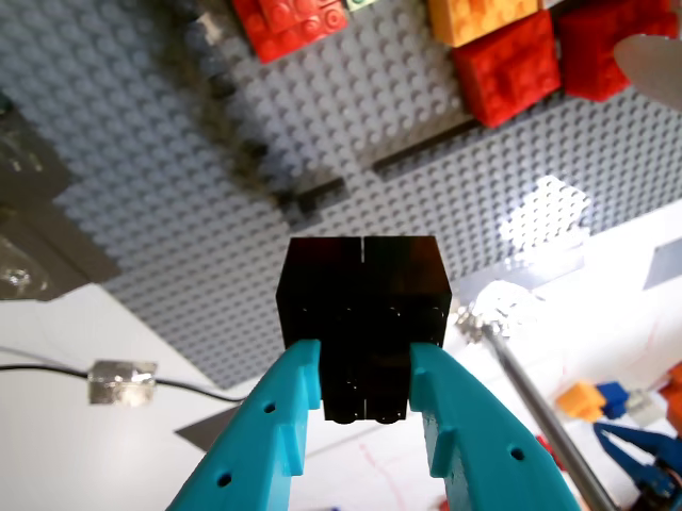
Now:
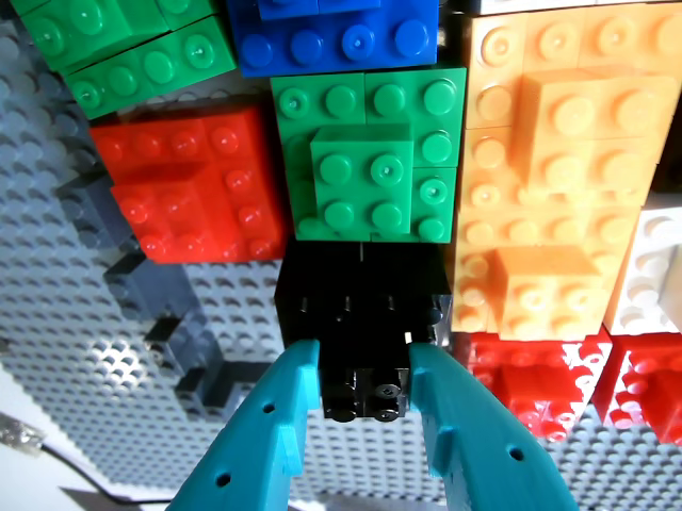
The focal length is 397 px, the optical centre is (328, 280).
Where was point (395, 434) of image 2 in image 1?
[431, 214]
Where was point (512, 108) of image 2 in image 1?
out of view
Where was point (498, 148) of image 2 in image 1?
out of view
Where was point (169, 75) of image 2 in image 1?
out of view
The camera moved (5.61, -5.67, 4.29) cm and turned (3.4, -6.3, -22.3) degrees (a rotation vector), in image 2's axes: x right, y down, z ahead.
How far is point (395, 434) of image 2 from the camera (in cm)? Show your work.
In image 1: (431, 214)
Lens distortion: small
With the camera's turn undone = (431, 214) rotated by (-3.4, 6.3, 22.3) degrees = (491, 289)
Parallax in y = 289 - 434 = -145 px
Pixels from centre = 289 - 280 = 9 px
Depth = (focal length × move down - pixels from centre × move ahead) / parallax = (397 × (-5.67) - 9 × 4.29) / (-145) = (-2250.99 - 38.61) / (-145) = -2289.6 / (-145) = 15.8 cm
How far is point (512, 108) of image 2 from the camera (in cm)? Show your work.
In image 1: out of view, so can't triangulate
Depth ≈ 6.3 cm
